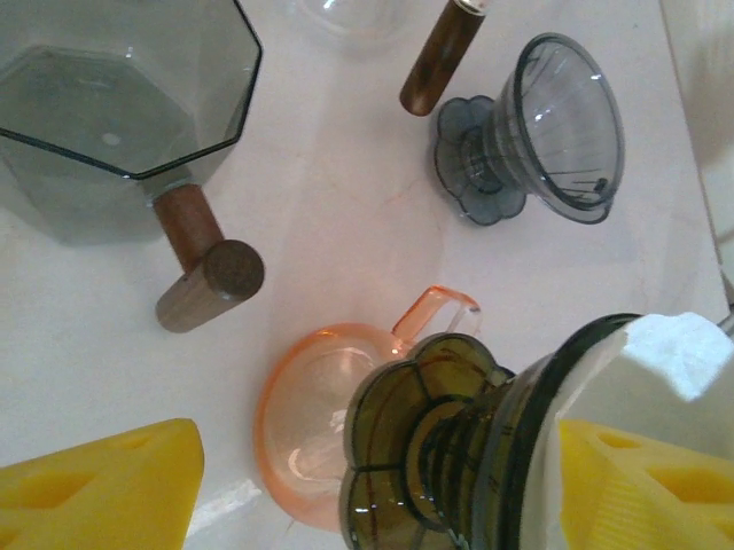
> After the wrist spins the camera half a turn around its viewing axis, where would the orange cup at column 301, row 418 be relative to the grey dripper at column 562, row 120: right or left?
right
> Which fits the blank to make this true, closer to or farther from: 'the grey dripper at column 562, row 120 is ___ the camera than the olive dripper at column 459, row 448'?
farther from
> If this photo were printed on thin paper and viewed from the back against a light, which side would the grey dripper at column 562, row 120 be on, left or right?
left
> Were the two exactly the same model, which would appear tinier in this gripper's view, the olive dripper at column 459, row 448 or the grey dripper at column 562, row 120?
the grey dripper
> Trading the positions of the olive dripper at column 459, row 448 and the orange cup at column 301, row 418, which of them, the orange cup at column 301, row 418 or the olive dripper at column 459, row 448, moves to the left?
the olive dripper
